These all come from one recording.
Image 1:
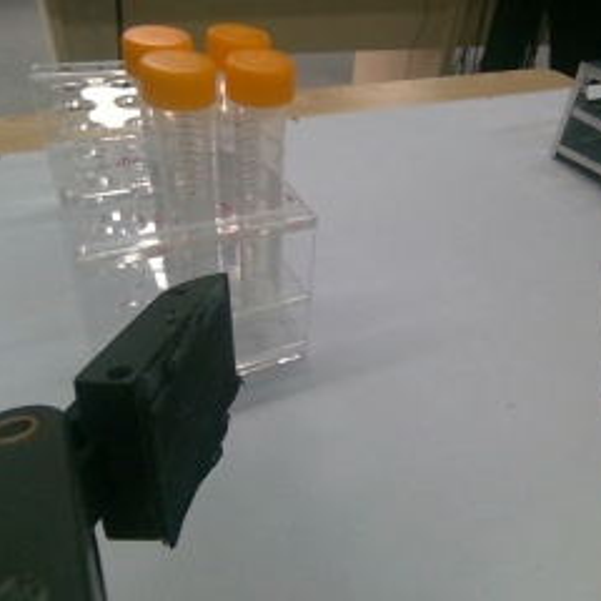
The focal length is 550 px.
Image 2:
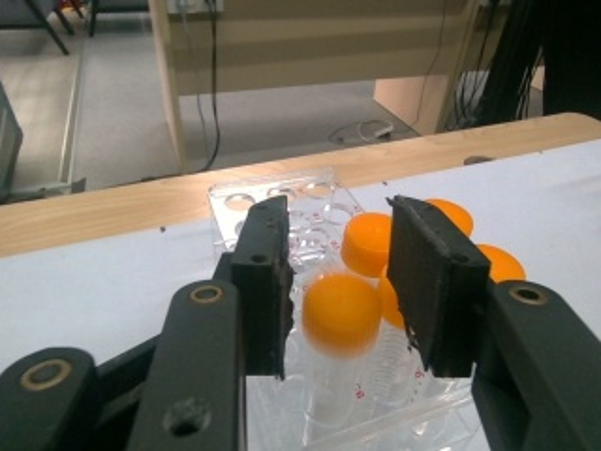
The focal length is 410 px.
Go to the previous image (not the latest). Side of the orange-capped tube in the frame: left.
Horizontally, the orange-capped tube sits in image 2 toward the right.
